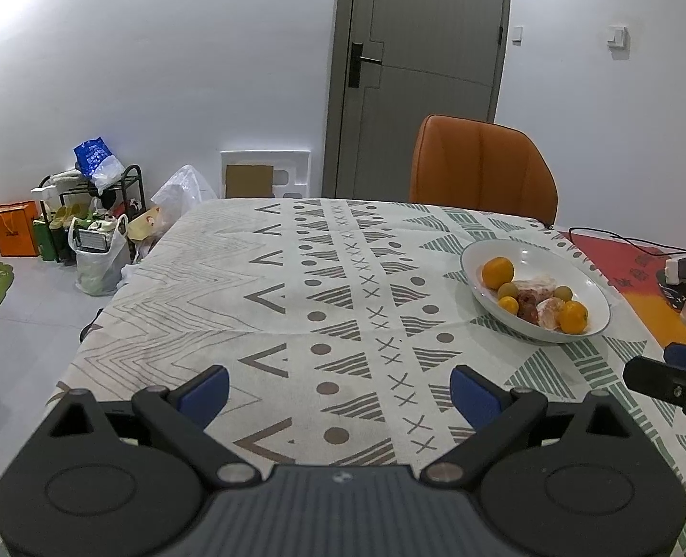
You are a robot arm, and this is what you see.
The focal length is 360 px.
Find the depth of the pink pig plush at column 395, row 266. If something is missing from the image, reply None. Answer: None
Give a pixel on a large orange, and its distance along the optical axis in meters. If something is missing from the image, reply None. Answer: column 498, row 271, 0.410 m
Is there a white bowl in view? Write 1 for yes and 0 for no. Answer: 1
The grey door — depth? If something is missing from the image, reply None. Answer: Its depth is about 1.596 m.
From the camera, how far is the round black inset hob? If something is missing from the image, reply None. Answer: None
